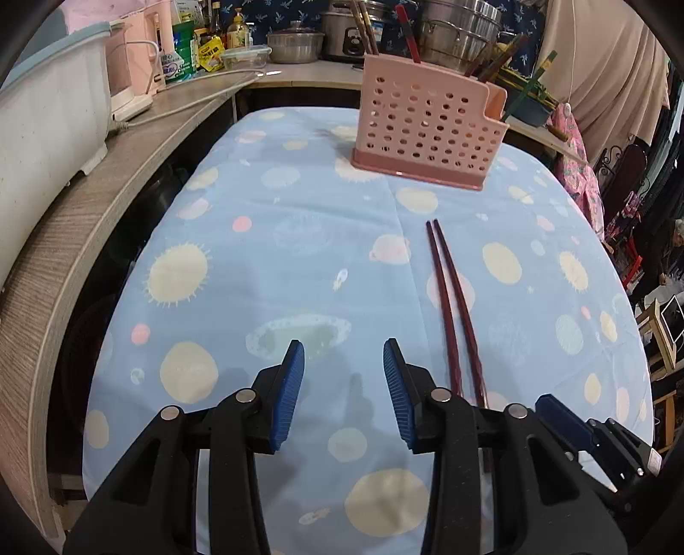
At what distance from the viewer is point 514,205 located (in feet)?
1.01

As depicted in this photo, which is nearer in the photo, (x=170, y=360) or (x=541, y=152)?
(x=170, y=360)

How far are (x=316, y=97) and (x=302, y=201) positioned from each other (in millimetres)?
438

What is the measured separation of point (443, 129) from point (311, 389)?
0.959 ft

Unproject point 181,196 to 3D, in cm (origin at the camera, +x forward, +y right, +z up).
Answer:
(26.1, -19.3, 9.6)

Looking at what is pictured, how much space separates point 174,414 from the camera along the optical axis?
0.203 feet

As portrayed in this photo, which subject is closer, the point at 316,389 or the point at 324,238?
the point at 316,389

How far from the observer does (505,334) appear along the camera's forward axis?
194mm

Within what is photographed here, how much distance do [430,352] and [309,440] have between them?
106mm

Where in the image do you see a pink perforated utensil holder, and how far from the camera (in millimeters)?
[427,124], 255 millimeters

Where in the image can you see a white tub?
(46, 98)

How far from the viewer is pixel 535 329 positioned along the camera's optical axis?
0.20 meters

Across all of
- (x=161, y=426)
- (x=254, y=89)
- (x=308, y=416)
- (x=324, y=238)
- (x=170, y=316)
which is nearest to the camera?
(x=161, y=426)

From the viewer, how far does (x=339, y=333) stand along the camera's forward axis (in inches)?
7.32

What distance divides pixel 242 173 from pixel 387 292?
0.739 feet

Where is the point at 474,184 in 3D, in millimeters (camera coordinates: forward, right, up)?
(311, 179, 126)

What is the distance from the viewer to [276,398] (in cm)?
7.6

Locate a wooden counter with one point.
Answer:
[128, 144]

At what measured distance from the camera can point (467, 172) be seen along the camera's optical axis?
0.30m

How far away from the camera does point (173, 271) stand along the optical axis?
0.659 feet
